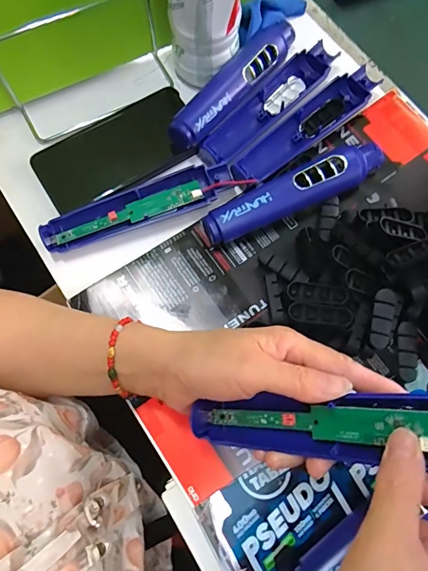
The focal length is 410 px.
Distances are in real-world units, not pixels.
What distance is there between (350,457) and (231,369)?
0.08m

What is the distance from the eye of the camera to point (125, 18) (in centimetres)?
37.3

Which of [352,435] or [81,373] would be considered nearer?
[352,435]

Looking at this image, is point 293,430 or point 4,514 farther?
point 293,430

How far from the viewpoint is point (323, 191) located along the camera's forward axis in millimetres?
366

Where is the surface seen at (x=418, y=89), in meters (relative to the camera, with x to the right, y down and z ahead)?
(0.276, -0.264, 0.555)

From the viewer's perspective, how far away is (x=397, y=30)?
1.644 feet

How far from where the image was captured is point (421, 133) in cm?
39.4

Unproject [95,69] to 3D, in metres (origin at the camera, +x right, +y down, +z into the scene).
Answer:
(-0.119, -0.217, 0.413)

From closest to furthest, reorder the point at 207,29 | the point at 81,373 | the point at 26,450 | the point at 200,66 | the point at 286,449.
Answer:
the point at 26,450 → the point at 286,449 → the point at 81,373 → the point at 207,29 → the point at 200,66

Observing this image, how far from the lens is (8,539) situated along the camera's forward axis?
195 millimetres

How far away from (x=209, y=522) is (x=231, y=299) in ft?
0.56

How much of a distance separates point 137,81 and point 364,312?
328mm

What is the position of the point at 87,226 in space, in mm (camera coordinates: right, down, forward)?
(-112, -52, 365)

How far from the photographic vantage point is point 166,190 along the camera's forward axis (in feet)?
1.23

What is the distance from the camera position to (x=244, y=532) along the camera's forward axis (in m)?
0.30

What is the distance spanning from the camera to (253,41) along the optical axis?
40.2cm

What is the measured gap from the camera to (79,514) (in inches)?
9.12

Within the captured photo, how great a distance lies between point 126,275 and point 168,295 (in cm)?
4.2

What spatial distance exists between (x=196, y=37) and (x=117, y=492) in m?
0.37

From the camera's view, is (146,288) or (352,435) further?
(146,288)

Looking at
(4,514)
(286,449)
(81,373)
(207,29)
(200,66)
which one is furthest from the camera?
(200,66)

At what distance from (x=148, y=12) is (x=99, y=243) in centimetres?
21.7
